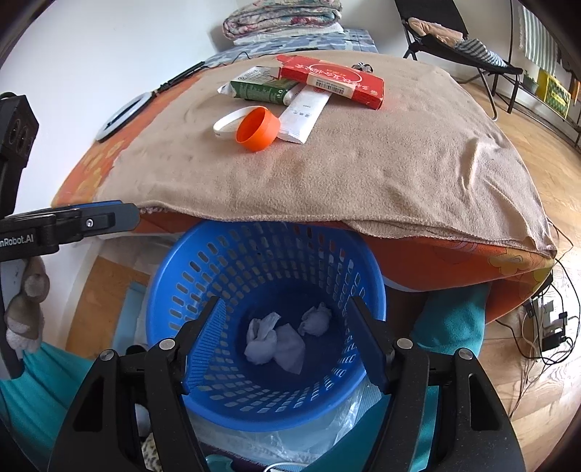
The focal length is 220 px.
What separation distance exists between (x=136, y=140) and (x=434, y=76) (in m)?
0.64

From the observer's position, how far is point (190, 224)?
0.28 metres

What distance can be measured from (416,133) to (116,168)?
0.46m

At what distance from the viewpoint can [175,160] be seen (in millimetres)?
247

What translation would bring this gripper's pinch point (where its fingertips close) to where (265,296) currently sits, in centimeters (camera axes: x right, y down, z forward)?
(-4.1, 6.7, 28.6)

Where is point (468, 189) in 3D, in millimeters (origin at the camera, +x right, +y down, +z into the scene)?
(173, -49, 156)

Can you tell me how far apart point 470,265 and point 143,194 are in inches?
14.47

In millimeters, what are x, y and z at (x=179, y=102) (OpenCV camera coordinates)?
(-237, -309, 384)

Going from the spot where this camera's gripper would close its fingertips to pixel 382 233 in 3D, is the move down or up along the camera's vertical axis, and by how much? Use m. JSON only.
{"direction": "up", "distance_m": 0.042}

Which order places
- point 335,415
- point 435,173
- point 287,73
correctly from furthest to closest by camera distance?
point 335,415, point 287,73, point 435,173

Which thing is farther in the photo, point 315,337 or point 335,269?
point 315,337

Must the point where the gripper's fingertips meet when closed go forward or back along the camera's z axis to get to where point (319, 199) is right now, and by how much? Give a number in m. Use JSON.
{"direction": "forward", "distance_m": 0.043}

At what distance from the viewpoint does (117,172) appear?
285 millimetres

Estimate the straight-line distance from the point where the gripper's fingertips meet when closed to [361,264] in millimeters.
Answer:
108

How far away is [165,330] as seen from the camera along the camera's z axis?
0.21 meters

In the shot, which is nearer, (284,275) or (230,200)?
(230,200)

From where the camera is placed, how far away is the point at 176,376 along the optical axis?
6.1 centimetres

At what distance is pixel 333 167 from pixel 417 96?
23.6 cm

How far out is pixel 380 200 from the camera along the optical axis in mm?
166

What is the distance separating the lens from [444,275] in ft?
0.68

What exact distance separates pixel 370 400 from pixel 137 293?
2.043ft

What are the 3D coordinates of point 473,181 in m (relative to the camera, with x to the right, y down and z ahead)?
(0.187, -0.060, 0.158)

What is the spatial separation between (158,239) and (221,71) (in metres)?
0.52

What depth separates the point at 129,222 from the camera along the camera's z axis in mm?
121

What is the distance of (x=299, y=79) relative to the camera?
0.23 meters

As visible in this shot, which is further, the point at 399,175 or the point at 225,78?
the point at 225,78

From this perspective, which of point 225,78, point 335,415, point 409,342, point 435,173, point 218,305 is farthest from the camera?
point 225,78
